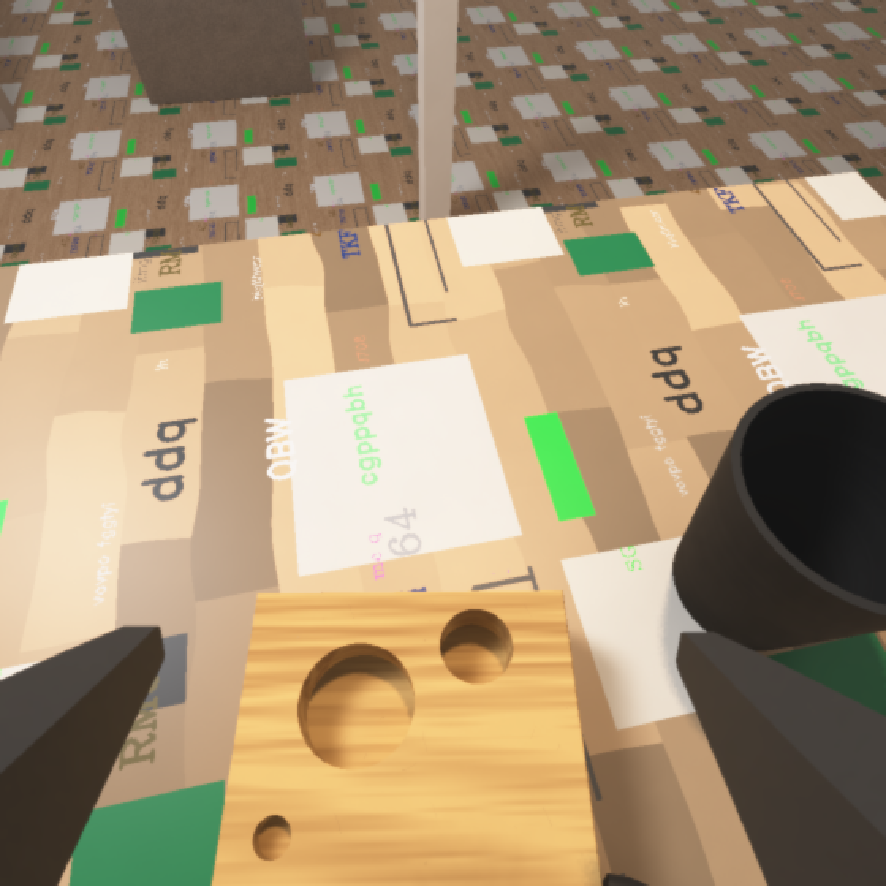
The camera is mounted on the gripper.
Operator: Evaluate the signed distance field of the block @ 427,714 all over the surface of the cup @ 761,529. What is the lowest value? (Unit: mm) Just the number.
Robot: 52
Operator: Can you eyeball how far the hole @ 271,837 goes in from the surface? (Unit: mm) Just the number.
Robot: 7
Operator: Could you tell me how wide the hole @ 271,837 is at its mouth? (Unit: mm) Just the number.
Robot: 11
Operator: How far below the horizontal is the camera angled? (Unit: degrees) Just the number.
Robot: 57
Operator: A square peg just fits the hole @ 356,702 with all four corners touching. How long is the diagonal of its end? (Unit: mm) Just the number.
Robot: 37
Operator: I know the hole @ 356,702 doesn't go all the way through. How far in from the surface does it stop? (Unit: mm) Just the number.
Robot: 17
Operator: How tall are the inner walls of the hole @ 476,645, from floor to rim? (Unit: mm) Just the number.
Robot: 19
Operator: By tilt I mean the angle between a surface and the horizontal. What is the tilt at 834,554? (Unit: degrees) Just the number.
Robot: 82
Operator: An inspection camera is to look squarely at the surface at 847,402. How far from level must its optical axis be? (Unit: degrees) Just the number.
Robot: 9
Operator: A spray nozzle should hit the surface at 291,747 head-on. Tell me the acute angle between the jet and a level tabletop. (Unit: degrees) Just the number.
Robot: 90
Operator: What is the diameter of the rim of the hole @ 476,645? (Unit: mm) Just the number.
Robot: 24
